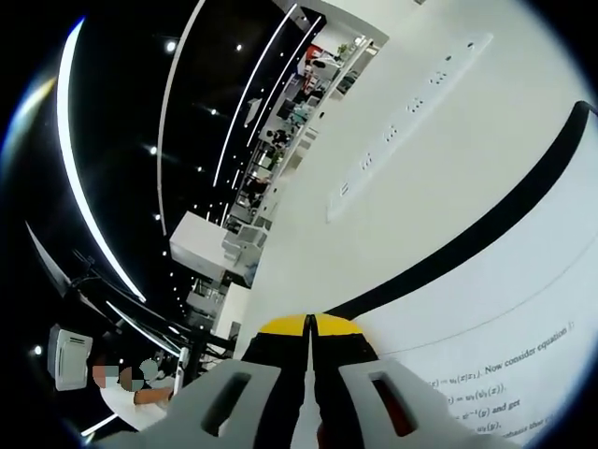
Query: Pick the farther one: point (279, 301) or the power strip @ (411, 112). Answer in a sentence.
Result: It's point (279, 301).
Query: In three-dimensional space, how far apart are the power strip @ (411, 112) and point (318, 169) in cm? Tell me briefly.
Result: ~25.4 centimetres
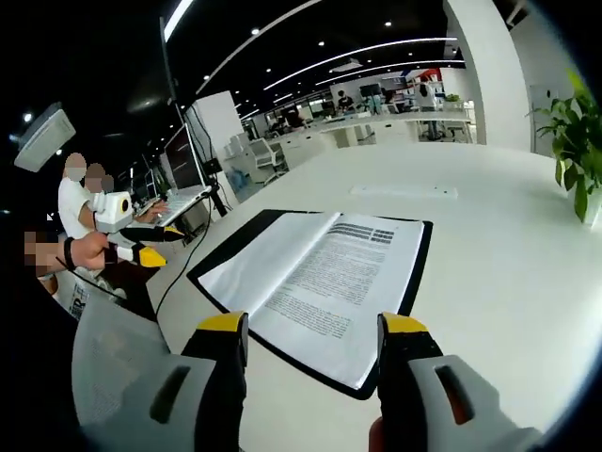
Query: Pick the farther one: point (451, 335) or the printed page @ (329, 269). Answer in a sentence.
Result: It's the printed page @ (329, 269).
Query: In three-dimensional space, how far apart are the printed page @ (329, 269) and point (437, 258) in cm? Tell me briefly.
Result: ~17.2 centimetres
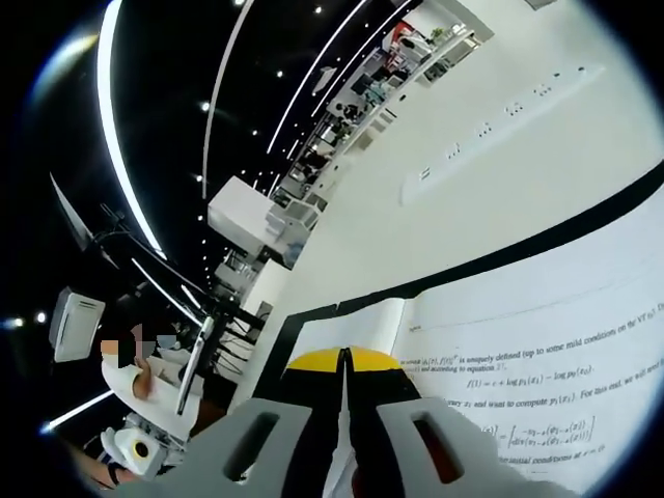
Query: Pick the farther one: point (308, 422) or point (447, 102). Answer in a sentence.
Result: It's point (447, 102).
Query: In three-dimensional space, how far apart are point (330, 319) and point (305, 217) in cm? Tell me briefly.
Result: ~314.0 centimetres
